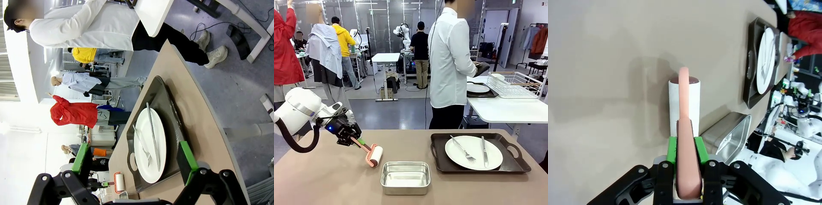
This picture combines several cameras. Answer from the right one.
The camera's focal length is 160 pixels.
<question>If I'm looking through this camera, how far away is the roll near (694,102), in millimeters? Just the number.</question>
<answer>202</answer>
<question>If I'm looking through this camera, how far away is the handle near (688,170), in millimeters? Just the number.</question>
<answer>104</answer>
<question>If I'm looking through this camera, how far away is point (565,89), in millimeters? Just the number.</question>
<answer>122</answer>
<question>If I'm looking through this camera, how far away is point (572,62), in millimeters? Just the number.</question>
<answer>119</answer>
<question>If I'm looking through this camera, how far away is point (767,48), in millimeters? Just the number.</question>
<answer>517</answer>
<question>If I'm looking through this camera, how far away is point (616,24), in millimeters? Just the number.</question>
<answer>140</answer>
